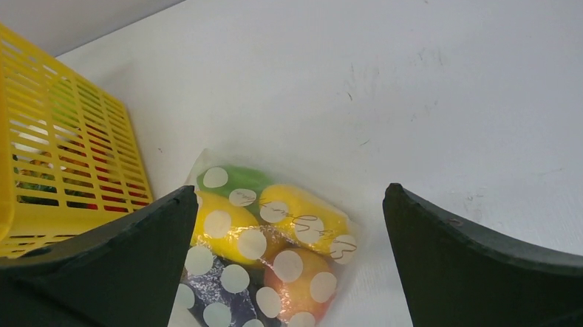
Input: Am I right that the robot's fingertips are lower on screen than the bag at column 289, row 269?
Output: No.
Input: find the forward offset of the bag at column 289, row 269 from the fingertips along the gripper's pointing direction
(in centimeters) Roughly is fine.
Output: That'd be 3 cm.
